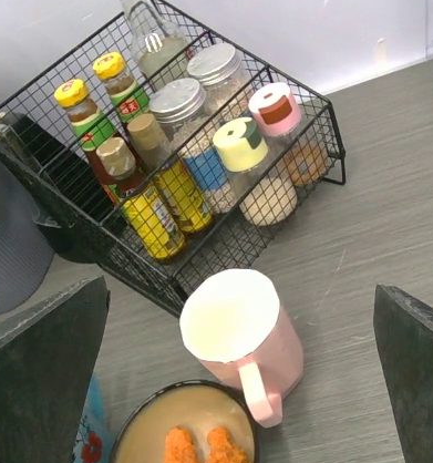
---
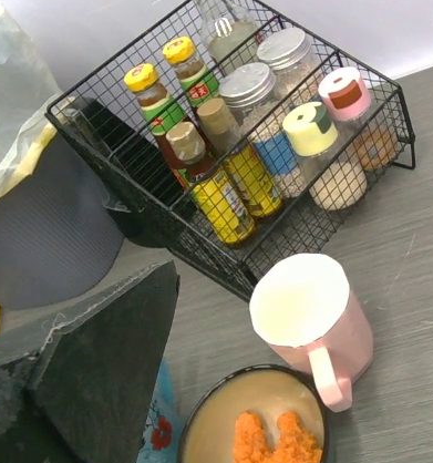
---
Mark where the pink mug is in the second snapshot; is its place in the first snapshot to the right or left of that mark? left
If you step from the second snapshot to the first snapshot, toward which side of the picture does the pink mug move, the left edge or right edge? left edge
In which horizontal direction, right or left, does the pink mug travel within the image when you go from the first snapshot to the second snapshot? right
